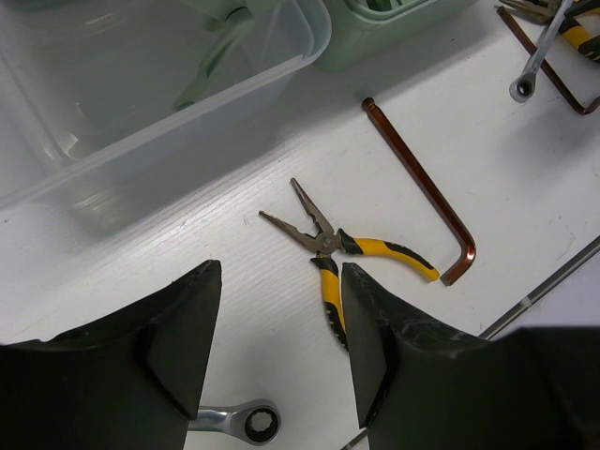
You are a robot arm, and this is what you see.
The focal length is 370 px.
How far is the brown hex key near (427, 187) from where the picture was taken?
0.328 metres
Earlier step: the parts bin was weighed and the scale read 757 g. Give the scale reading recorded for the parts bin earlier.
757 g
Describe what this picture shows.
A black gripper is positioned over a white surface holding pliers, hex keys and wrenches, with a clear plastic container and a green container near the top.
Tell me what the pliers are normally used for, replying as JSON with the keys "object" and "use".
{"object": "pliers", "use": "gripping, bending and holding small parts or wire"}
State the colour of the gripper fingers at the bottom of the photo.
The gripper fingers are black.
